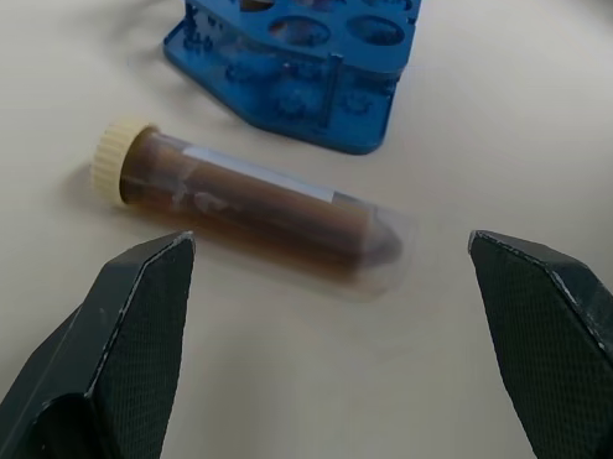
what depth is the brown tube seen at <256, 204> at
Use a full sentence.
From the lens, the brown tube seen at <256, 204> is about 17.1 centimetres away.
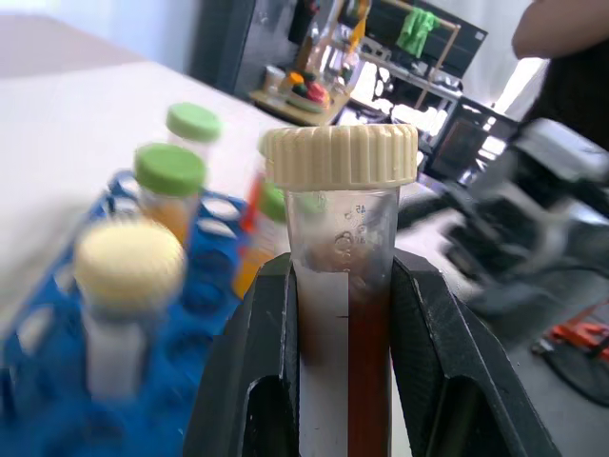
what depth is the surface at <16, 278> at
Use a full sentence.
From the lens, the surface at <16, 278> is about 23.7 centimetres away.
